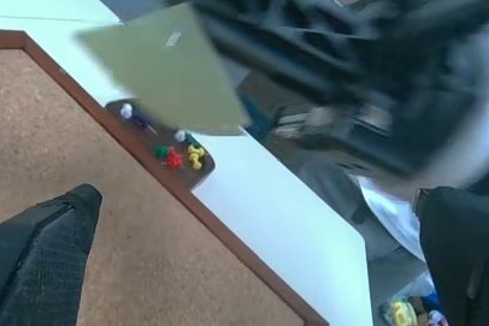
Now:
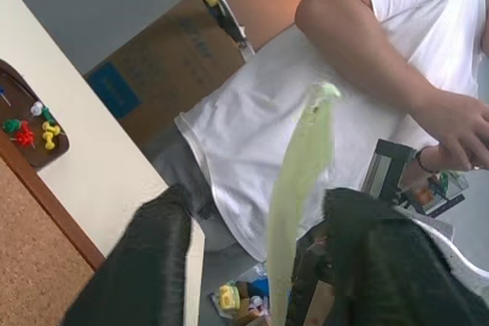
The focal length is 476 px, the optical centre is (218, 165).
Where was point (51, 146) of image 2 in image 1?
[198, 166]
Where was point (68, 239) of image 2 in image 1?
[228, 248]
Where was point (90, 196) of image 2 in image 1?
[243, 209]
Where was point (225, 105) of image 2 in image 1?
hidden
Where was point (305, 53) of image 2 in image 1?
hidden
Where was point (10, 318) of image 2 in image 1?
[187, 319]
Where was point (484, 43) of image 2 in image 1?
out of view
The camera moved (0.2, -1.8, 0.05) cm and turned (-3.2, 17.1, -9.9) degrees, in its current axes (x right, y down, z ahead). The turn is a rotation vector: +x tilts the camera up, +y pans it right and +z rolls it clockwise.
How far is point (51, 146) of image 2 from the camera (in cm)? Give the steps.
Same point in image 1: (198, 166)
Lens distortion: small
Corrected for the turn = (198, 166) rotated by (3.2, -17.1, 9.9) degrees = (52, 122)
Parallax in y = 122 − 146 = -24 px
Pixels from centre = 122 − 165 = -43 px
Depth = (focal length × move down − pixels from centre × move ahead) ÷ parallax = (476 × (-1.8) − (-43) × 0.05) ÷ (-24) = (-856.8 − (-2.15)) ÷ (-24) = -854.65 ÷ (-24) = 35.6 cm
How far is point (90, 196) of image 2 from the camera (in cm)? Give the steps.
Same point in image 1: (243, 209)
Lens distortion: small
Corrected for the turn = (243, 209) rotated by (3.2, -17.1, 9.9) degrees = (93, 174)
Parallax in y = 174 − 196 = -22 px
Pixels from centre = 174 − 165 = 9 px
Depth = (focal length × move down − pixels from centre × move ahead) ÷ parallax = (476 × (-1.8) − 9 × 0.05) ÷ (-22) = (-856.8 − 0.45) ÷ (-22) = -857.25 ÷ (-22) = 39.0 cm
